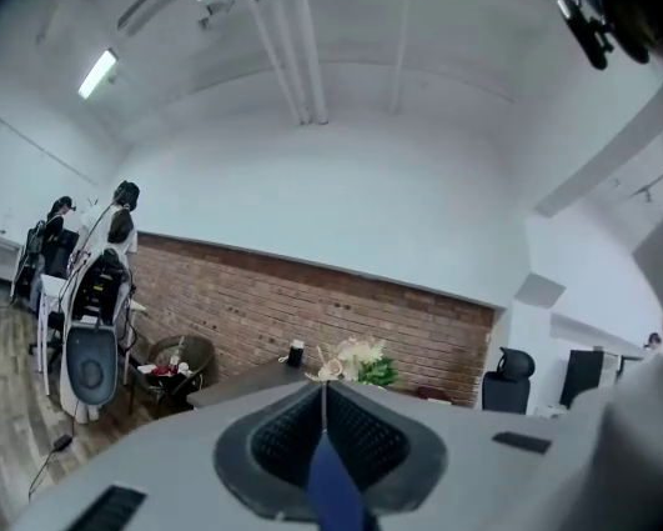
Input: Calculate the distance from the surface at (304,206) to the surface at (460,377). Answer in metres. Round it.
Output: Around 1.69 m.
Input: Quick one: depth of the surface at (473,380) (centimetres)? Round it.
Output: Around 102 cm.
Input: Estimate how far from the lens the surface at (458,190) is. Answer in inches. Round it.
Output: Around 51 in.
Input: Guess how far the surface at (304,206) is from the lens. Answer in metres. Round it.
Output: Around 1.42 m.
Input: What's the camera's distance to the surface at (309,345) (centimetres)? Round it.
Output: Around 119 cm.
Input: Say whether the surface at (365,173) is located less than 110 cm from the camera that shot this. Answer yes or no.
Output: No.
